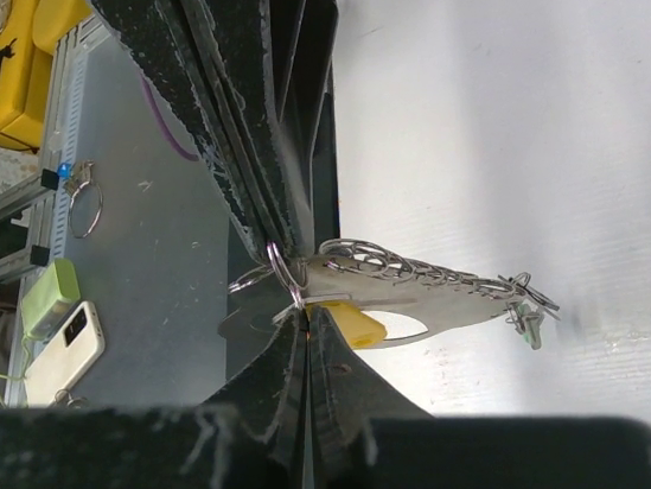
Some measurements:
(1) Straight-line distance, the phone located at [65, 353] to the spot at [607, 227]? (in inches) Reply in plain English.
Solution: From the phone located at [65, 353] to the spot at [607, 227] it is 24 in.
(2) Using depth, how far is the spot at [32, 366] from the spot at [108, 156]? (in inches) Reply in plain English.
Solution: Measured in 3D, the distance from the spot at [32, 366] to the spot at [108, 156] is 12 in.
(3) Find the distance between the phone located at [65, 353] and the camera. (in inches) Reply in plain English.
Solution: The picture puts the phone located at [65, 353] at a depth of 25 in.
